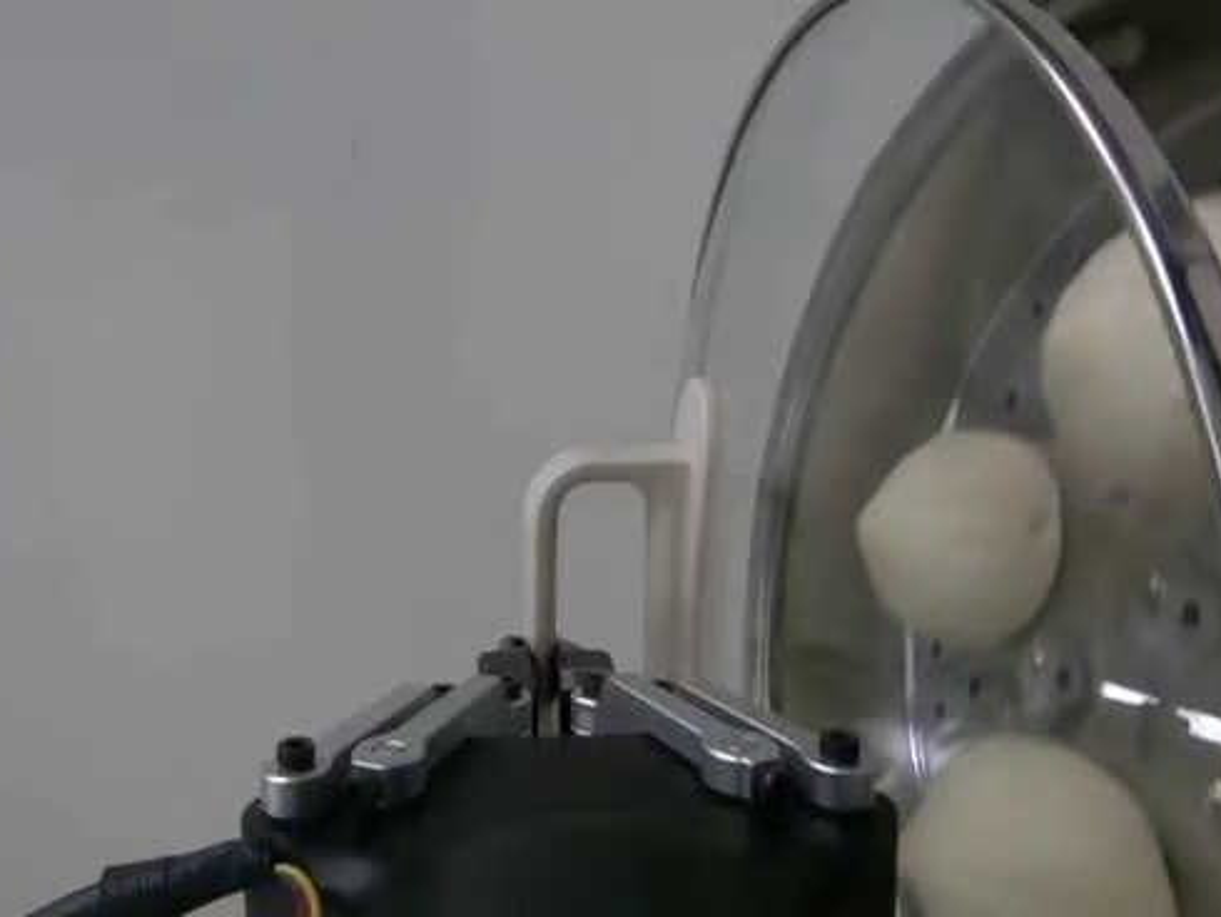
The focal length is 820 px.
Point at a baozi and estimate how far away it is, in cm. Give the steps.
Position in the image: (963, 534)
Edges: (959, 429), (959, 646)
Size in the image = 646 − 429 = 217 px
Actual size ≈ 7.6 cm
Depth = focal length × actual size ÷ size in the image = 820 × 7.6 ÷ 217 = 28.7 cm
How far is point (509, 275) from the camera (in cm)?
53.1
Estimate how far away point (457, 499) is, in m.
0.55
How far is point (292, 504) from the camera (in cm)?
55.8
